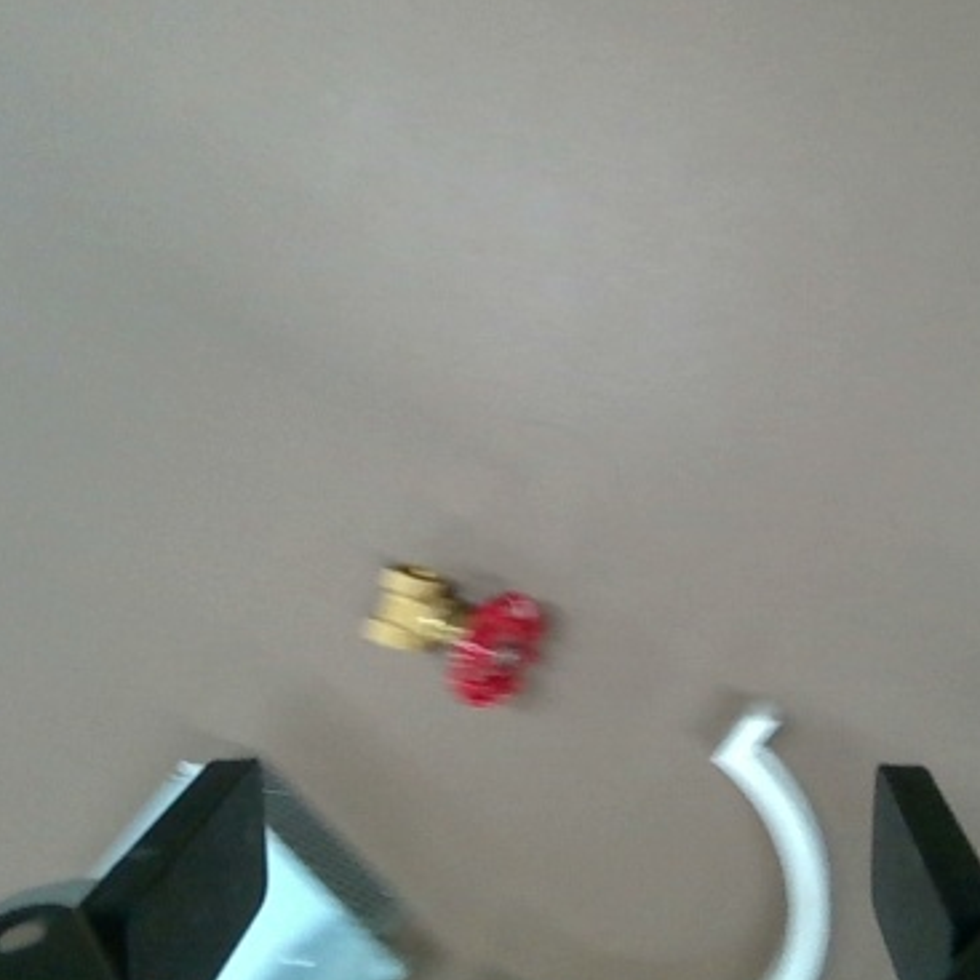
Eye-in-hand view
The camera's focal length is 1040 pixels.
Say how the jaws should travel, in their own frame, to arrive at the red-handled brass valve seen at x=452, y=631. 7.0 centimetres left, 5.3 centimetres down, 28.9 centimetres forward
